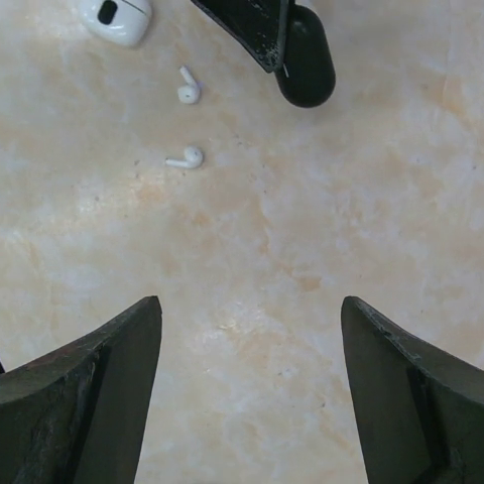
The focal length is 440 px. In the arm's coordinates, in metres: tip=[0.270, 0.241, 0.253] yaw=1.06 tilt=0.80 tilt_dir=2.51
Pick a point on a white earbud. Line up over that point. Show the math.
White earbud: at (190, 91)
Spot straight below the gripper: (222, 247)
Gap right in the image ≈ -0.028 m
Gap up in the image ≈ 0.130 m
Image right, in the arm's axes = (cos(yaw), sin(yaw)) = (cos(1.06), sin(1.06)) = (0.489, 0.872)
Image up, in the arm's axes = (-sin(yaw), cos(yaw)) = (-0.872, 0.489)
Move = gap right × image right + gap up × image up = -0.028 × (0.489, 0.872) + 0.130 × (-0.872, 0.489) = (-0.127, 0.039) m
Target = tip + move = (0.270, 0.241) + (-0.127, 0.039) = (0.143, 0.280) m
Length of the move = √((-0.127)² + 0.039²) = 0.133 m
Lined up before moving (within 0.02 m)? 0.133 ≥ 0.02, so no
